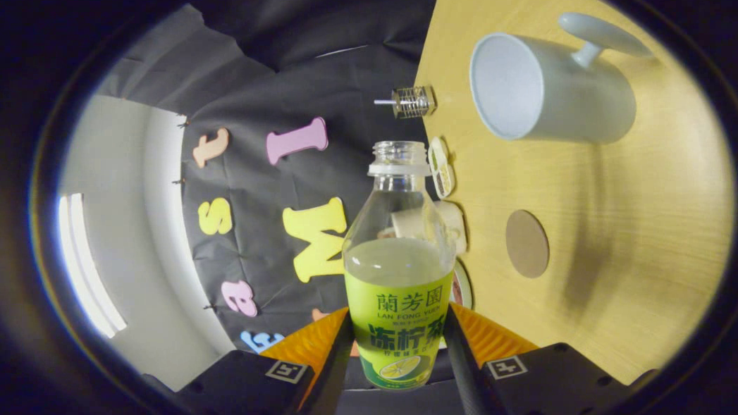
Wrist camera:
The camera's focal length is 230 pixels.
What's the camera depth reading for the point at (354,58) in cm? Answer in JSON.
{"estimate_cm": 78.5}
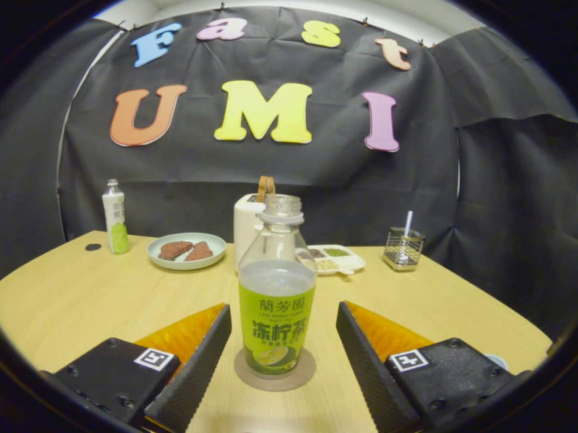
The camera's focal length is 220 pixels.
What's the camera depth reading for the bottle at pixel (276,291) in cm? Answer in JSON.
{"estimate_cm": 13.7}
